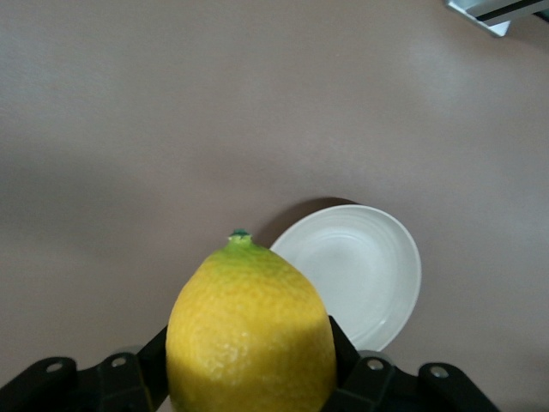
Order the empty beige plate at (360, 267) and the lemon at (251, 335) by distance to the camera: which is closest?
the lemon
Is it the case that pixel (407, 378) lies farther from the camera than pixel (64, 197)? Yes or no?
no
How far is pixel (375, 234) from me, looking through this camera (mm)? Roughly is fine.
approx. 364 millimetres
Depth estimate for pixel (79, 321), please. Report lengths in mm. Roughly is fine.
approx. 315 millimetres
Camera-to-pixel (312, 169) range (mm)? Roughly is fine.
approx. 342 millimetres
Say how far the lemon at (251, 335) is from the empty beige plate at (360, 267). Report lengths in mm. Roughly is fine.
approx. 299 millimetres
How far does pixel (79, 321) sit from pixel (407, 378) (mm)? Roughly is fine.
approx. 315 millimetres
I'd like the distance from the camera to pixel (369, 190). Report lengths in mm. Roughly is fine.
approx. 366 millimetres
